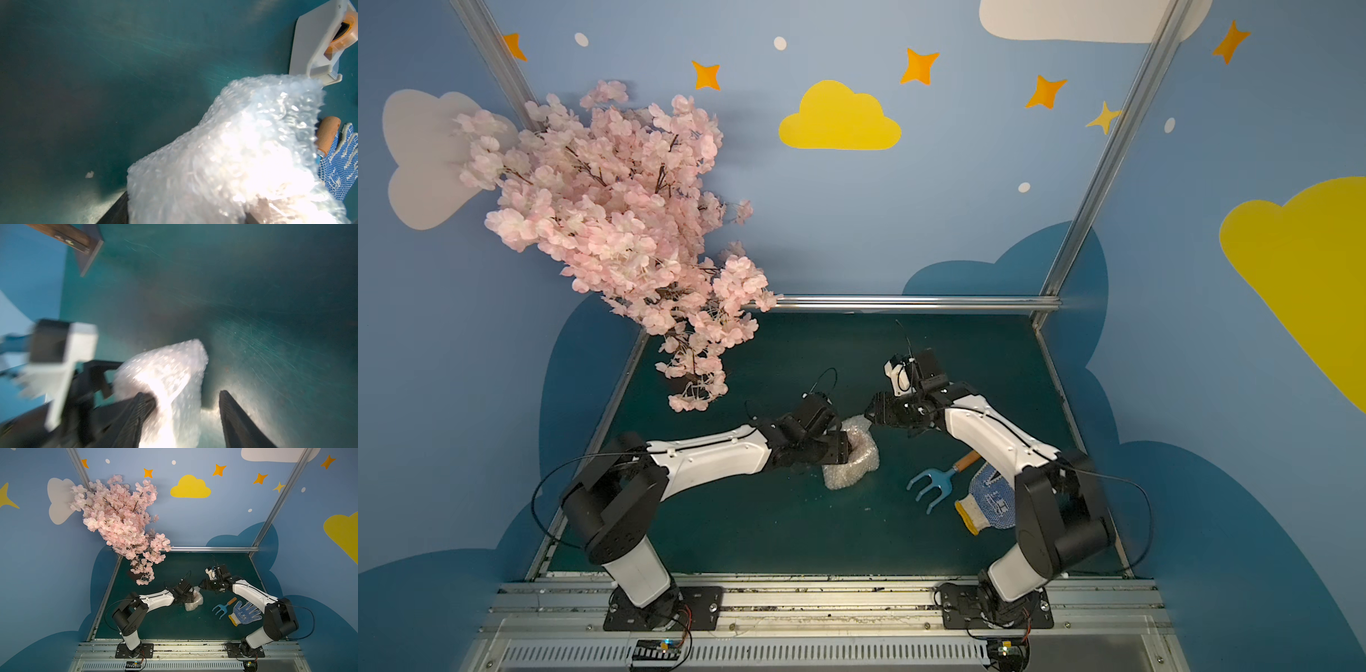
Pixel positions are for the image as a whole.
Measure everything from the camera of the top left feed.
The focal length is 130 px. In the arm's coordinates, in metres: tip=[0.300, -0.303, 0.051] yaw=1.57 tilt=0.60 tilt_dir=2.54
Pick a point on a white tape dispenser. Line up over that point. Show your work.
White tape dispenser: at (317, 42)
Spot straight below the gripper: (164, 168)
Offset right in the picture: about 0.211 m
Offset up in the picture: about 0.146 m
Picture right, in the arm's axes = (cos(yaw), sin(yaw)) = (cos(1.57), sin(1.57)) = (0.001, 1.000)
Picture up, in the arm's axes = (-sin(yaw), cos(yaw)) = (-1.000, 0.001)
Move = offset right * picture right + offset up * picture up = 0.211 * (0.001, 1.000) + 0.146 * (-1.000, 0.001) = (-0.146, 0.211) m
Goal = tip + move = (0.300, -0.303) + (-0.146, 0.211) = (0.154, -0.092) m
Distance to move = sqrt((-0.146)^2 + 0.211^2) = 0.257 m
Lined up before the move (within 0.02 m)? 0.257 >= 0.02, so no
